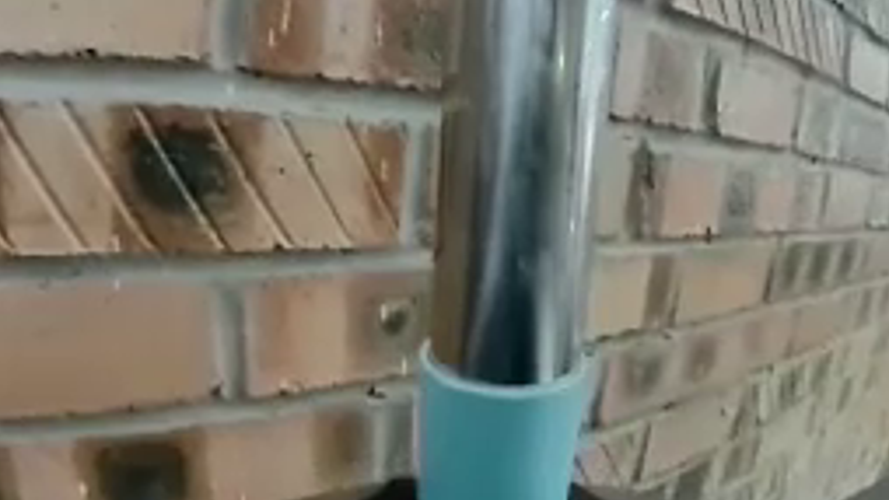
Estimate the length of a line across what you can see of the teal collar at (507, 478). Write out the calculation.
True span: about 2.4 cm
Edge pixels: (418, 473), (568, 483)
Span in pixels = sqrt((568 - 418)^2 + (483 - 473)^2) = 150 px
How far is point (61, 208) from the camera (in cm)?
14.1
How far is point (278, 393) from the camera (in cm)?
19.4
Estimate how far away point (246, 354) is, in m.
0.18
